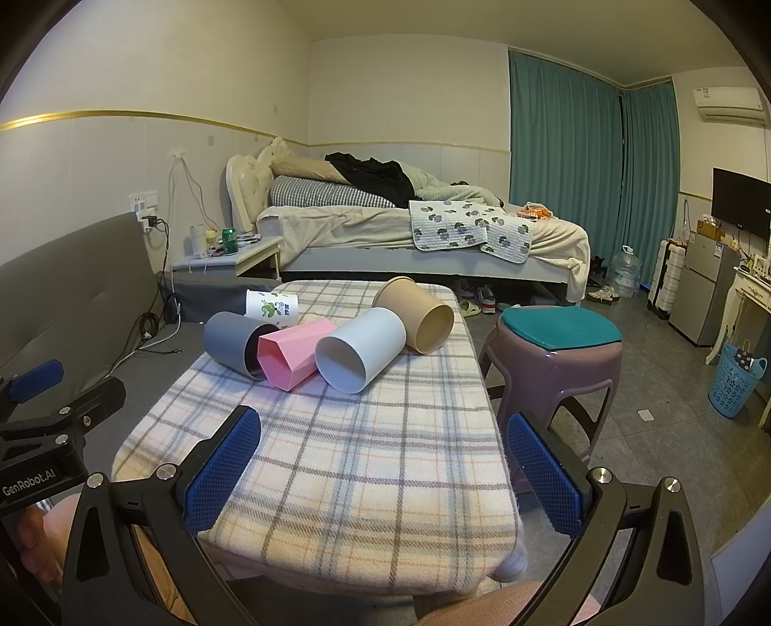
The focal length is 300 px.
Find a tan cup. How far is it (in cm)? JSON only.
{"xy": [416, 313], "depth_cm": 36.9}
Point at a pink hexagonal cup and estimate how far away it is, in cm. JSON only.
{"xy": [294, 354], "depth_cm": 30.9}
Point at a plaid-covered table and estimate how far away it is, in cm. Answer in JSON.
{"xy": [361, 457], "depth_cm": 24.4}
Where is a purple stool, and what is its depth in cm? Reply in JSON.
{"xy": [554, 357], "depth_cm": 48.7}
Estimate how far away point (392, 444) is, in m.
0.258
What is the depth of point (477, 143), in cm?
249.0
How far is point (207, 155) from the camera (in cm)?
118.9
